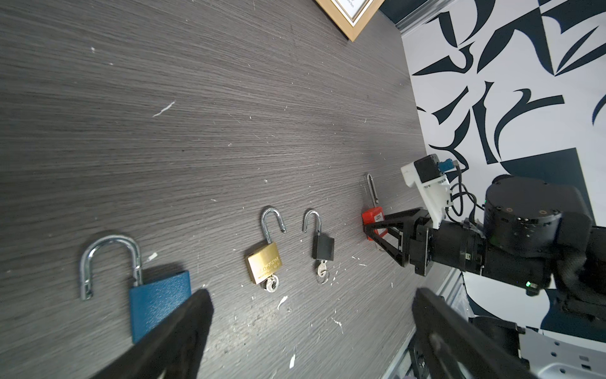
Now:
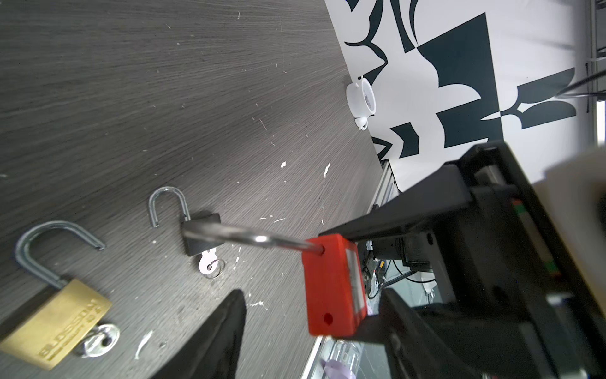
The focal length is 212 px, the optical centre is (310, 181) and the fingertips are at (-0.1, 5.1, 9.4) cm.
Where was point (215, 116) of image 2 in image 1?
[342, 177]
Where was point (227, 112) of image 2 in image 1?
[348, 176]
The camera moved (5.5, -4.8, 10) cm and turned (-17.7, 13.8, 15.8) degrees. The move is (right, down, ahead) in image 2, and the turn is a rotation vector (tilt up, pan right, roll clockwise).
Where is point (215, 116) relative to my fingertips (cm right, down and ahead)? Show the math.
Match in image 1: (342, 177)
Lens distortion: small
Corrected for the turn = (342, 177) rotated by (17.7, -13.8, -15.8) degrees = (279, 108)
Shift in x = 279 - 215 = 64 px
Pixels from centre = 279 - 310 = -31 px
Depth = (focal length * move right - pixels from centre * move ahead) / shift = (212 * 5.5 - (-31) * 10) / 64 = (1166 - (-310)) / 64 = 1476 / 64 = 23.1 cm
Right of the camera: about -10.4 cm
Down from the camera: about -6.7 cm
Offset = (right, down, depth) - fingertips = (-10.4, -6.7, 23.1) - (-0.1, 5.1, 9.4) = (-10.3, -11.8, 13.7) cm
Between the fingers? no
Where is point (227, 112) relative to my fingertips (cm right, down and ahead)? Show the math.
Match in image 1: (348, 176)
Lens distortion: small
Corrected for the turn = (348, 176) rotated by (17.7, -13.8, -15.8) degrees = (285, 105)
Shift in x = 285 - 227 = 58 px
Pixels from centre = 285 - 310 = -25 px
Depth = (focal length * move right - pixels from centre * move ahead) / shift = (212 * 5.5 - (-25) * 10) / 58 = (1166 - (-250)) / 58 = 1416 / 58 = 24.4 cm
Right of the camera: about -9.7 cm
Down from the camera: about -7.5 cm
Offset = (right, down, depth) - fingertips = (-9.7, -7.5, 24.4) - (-0.1, 5.1, 9.4) = (-9.6, -12.6, 15.0) cm
Between the fingers? no
